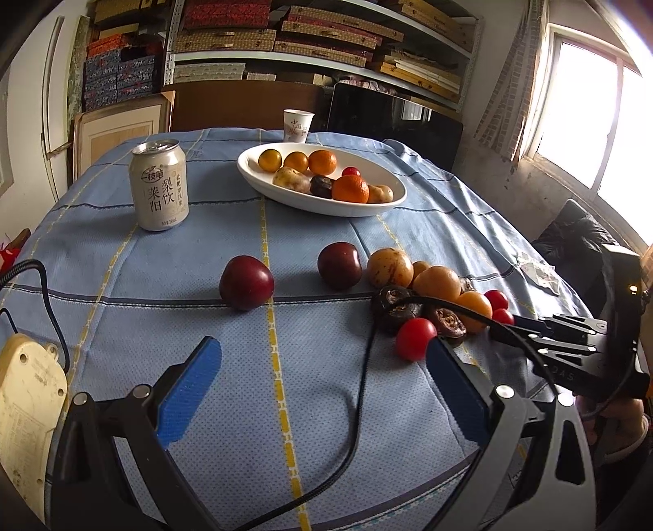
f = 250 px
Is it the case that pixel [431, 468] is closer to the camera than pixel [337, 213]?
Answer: Yes.
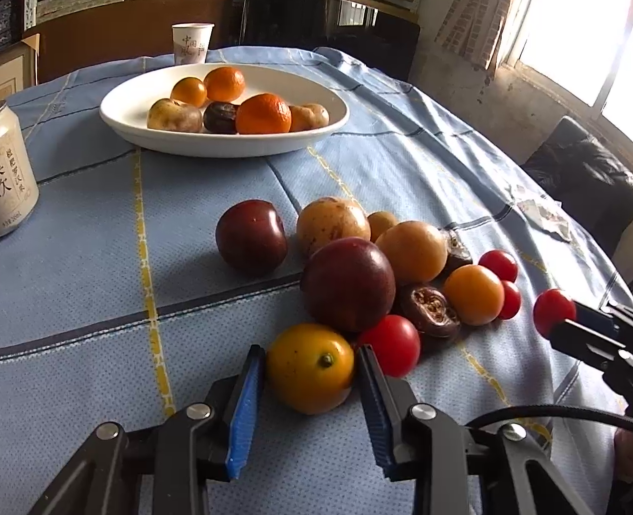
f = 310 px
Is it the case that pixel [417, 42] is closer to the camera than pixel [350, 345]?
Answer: No.
